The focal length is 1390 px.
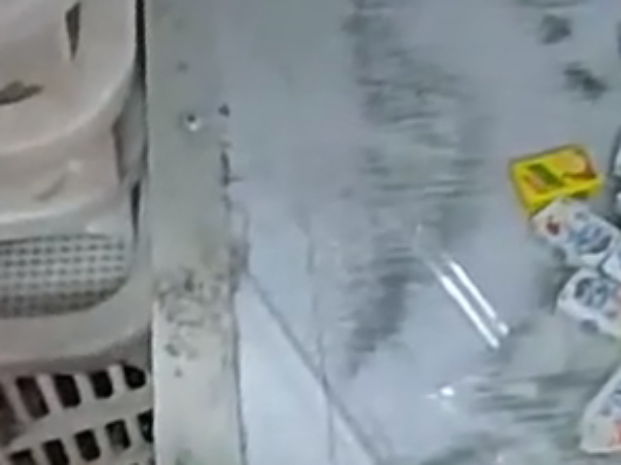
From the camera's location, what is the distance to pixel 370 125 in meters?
0.469

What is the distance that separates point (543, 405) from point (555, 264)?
0.048m

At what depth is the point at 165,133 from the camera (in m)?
0.484

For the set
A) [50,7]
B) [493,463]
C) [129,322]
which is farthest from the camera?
[129,322]

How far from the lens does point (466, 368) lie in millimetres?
411

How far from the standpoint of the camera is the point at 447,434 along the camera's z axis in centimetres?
39.8

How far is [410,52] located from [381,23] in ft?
0.057

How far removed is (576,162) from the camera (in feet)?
1.465

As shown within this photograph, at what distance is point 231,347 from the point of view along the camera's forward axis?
1.390ft

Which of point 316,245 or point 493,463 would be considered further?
point 316,245

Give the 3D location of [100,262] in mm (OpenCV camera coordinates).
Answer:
(-94, 14, 625)

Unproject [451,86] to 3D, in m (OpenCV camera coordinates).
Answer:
(0.049, -0.051, 0.481)

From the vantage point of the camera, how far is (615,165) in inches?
17.60

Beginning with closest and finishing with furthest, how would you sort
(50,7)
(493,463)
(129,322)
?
(493,463)
(50,7)
(129,322)

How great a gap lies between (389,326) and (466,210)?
50mm

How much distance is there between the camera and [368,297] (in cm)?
43.0

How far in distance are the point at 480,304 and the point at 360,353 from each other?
4.0 centimetres

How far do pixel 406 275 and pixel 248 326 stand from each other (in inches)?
2.04

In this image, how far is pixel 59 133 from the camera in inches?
18.98

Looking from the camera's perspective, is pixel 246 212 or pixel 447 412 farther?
pixel 246 212

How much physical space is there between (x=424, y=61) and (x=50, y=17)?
132mm

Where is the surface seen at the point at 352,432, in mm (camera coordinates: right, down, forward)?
(12, 58, 402)
